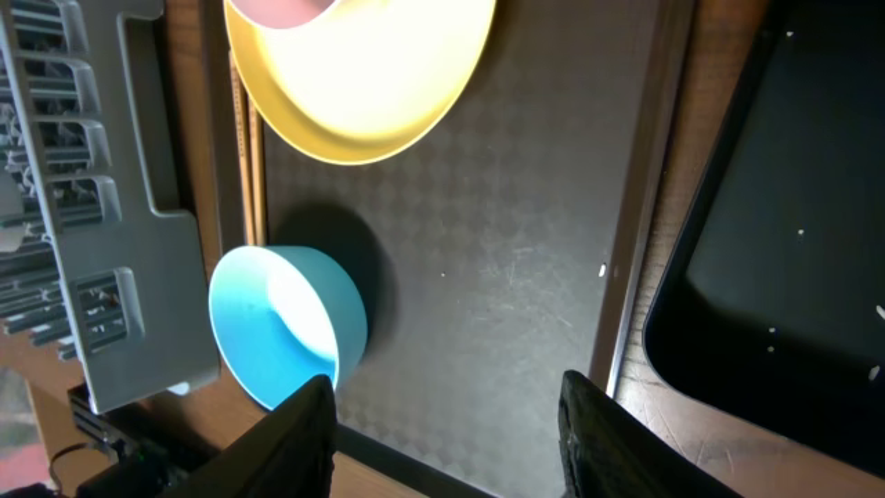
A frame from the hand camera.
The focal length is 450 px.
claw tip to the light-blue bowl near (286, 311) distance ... 27.8 cm
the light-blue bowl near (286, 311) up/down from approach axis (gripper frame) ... 11.8 cm down
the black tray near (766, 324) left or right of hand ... right
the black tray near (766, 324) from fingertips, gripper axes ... 14.4 cm right, 4.2 cm down, 9.4 cm forward
